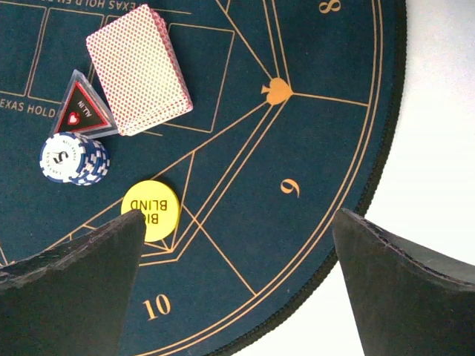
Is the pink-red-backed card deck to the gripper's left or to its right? left
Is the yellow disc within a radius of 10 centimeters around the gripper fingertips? No.
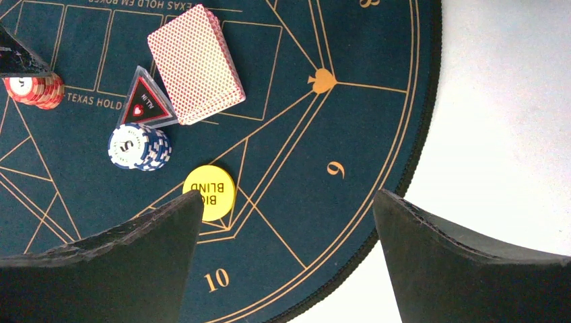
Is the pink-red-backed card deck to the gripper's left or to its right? left
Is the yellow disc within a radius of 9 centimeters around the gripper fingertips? No.
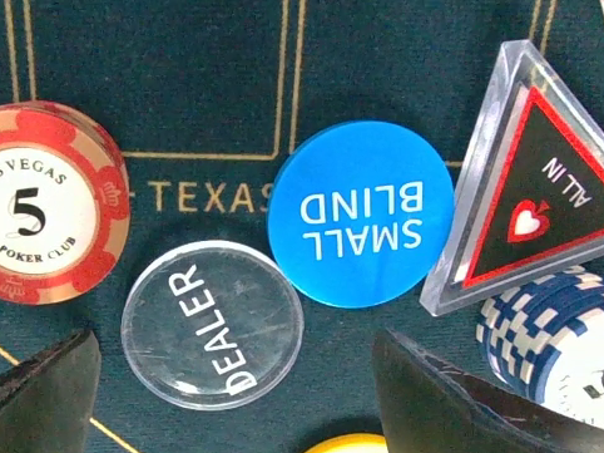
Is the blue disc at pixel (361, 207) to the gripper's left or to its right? right
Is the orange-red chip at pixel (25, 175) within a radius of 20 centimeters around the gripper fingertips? Yes.
